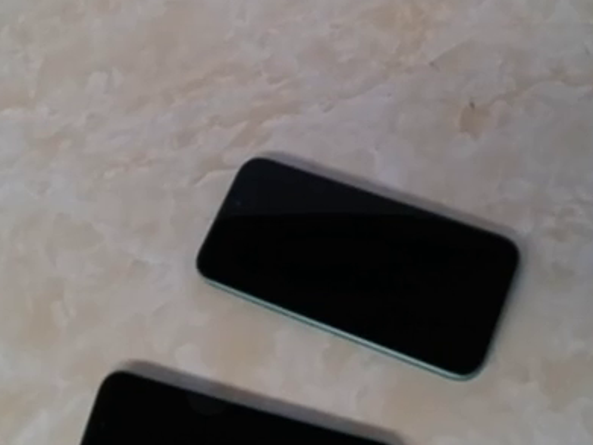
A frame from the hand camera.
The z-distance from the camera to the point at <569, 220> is 36.2 centimetres.
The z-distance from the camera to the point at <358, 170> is 39.3 centimetres.
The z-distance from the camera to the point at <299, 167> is 40.0 centimetres.
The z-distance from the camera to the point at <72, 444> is 36.2 centimetres.
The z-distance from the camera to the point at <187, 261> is 39.0 centimetres.
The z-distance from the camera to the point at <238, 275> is 37.3 centimetres.
